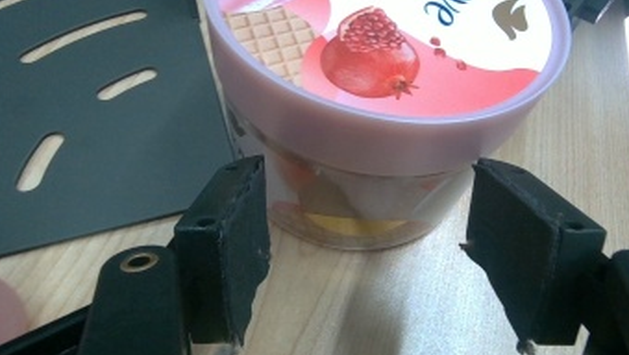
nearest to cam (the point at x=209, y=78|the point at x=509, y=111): the point at x=509, y=111
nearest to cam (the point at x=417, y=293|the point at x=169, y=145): the point at x=417, y=293
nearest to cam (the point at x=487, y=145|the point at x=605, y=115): the point at x=487, y=145
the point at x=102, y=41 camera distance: 7.2 inches
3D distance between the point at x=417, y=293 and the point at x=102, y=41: 6.7 inches
